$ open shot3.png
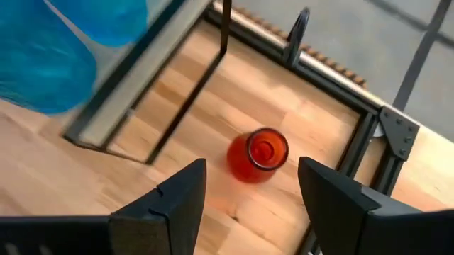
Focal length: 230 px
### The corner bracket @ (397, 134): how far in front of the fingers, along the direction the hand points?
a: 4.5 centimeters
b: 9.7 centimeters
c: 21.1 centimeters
c

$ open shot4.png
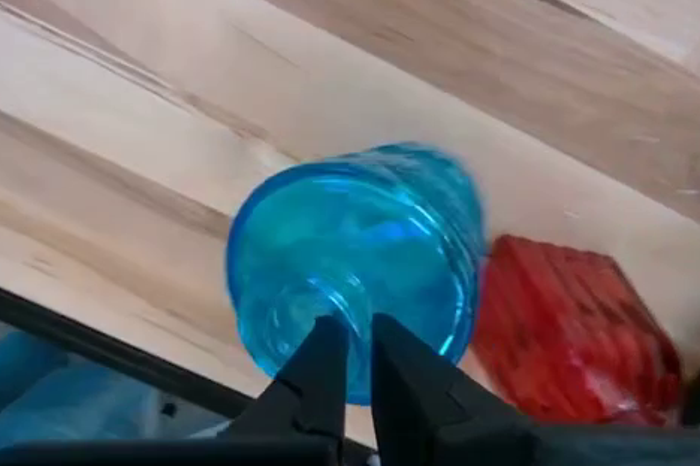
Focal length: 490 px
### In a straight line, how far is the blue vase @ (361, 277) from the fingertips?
1.4 centimeters

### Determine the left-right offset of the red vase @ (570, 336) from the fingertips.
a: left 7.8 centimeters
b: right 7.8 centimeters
b

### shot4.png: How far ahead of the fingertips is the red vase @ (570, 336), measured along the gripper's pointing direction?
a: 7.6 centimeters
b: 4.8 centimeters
b

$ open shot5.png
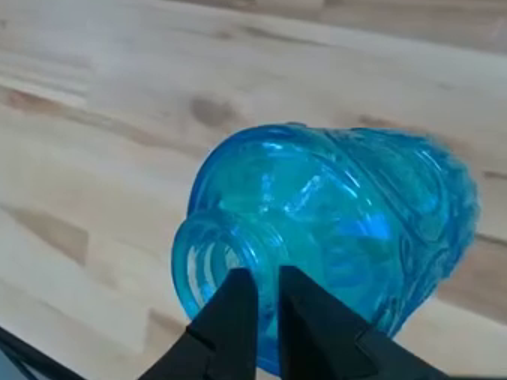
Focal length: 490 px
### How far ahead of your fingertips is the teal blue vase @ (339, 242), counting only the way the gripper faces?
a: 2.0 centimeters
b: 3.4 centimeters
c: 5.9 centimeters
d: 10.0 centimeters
a

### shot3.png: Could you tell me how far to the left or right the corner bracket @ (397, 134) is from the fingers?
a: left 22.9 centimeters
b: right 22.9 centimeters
b

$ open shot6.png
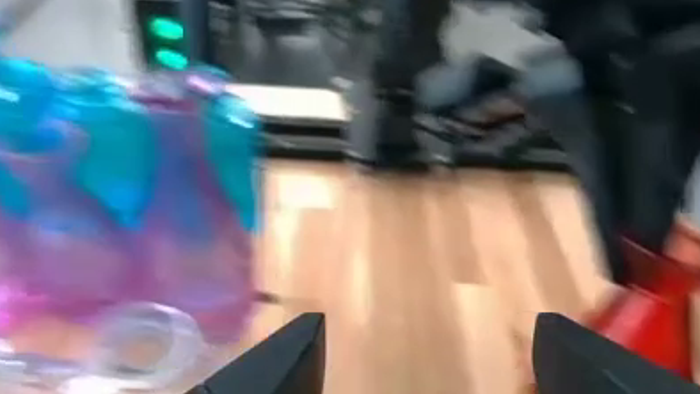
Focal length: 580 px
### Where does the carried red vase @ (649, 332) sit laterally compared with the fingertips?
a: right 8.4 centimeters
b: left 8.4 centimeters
a

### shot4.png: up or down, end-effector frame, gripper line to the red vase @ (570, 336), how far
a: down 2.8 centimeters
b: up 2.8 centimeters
a

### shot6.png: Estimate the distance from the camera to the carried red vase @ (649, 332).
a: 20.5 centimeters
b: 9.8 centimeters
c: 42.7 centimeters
a

